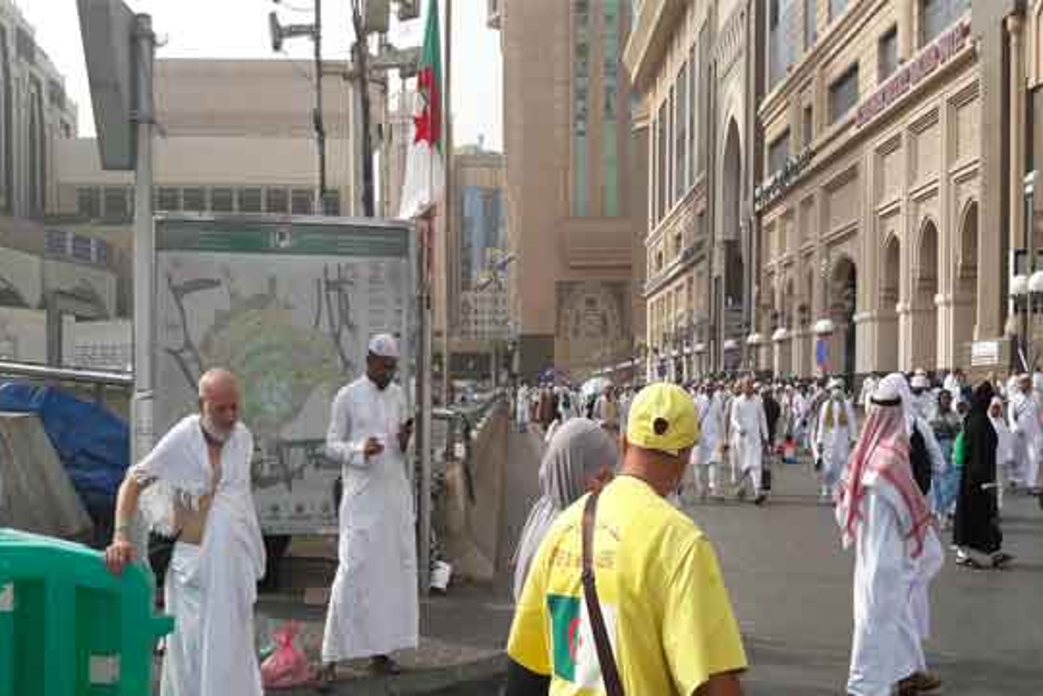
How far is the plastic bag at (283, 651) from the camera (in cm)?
627.7
